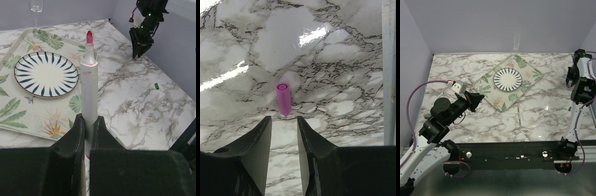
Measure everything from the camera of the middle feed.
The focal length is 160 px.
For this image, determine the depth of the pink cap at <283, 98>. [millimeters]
148 millimeters

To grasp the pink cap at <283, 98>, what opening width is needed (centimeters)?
1.3 centimeters

